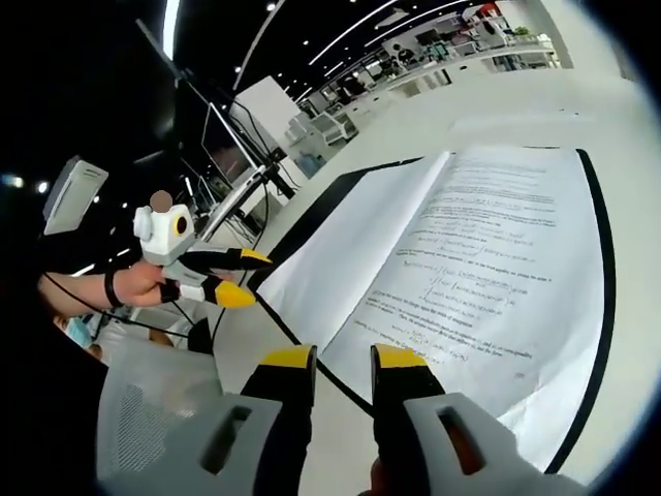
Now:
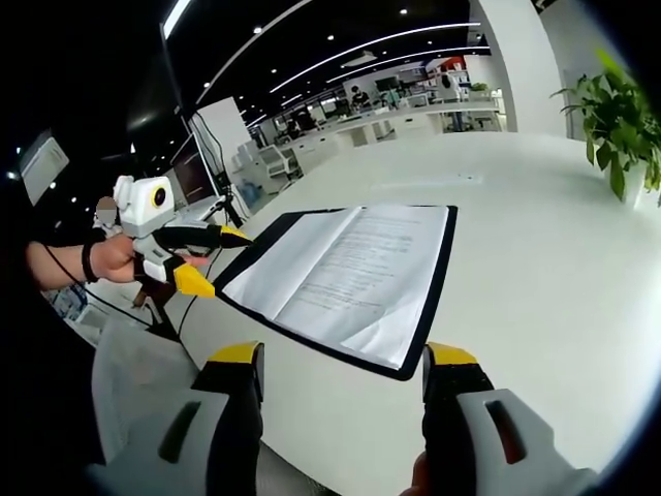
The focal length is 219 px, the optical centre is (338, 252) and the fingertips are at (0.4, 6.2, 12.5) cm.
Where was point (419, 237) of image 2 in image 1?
[561, 196]
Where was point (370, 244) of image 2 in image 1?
[485, 210]
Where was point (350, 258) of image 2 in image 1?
[458, 239]
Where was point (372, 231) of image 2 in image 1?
[481, 187]
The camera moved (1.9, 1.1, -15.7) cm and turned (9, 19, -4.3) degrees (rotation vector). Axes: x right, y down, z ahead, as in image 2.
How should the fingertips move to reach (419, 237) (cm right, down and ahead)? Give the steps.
Same point in image 1: (561, 196)
Lens distortion: too large to triangulate
Depth by eye ≈ 32.3 cm
Right of the camera ≈ 12.6 cm
Down from the camera ≈ -2.4 cm
From the fingertips = (right, down, depth) - fingertips = (12.6, -2.4, 32.3) - (0.4, 6.2, 12.5) = (12.2, -8.6, 19.8) cm
Is that point where the fingertips would close? no
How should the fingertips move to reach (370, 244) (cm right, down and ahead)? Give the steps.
Same point in image 1: (485, 210)
Lens distortion: too large to triangulate
Depth by eye ≈ 34.7 cm
Right of the camera = (x - centre x) * depth / focal length = (370 - 338) * 34.7 / 219 = 5.1 cm
Down from the camera = (y - centre y) * depth / focal length = (244 - 252) * 34.7 / 219 = -1.3 cm
From the fingertips = (right, down, depth) - fingertips = (5.1, -1.3, 34.7) - (0.4, 6.2, 12.5) = (4.7, -7.5, 22.2) cm
Is that point where the fingertips would close? no
